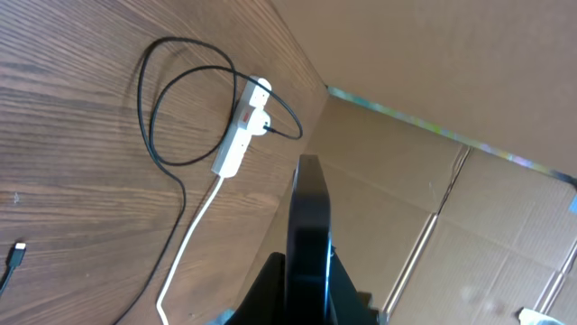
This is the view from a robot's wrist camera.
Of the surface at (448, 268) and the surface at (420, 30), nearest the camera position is the surface at (420, 30).
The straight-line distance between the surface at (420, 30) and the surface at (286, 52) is 29.3 centimetres.
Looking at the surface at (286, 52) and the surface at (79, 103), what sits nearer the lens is the surface at (79, 103).
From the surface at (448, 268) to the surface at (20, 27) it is 97.9 centimetres.
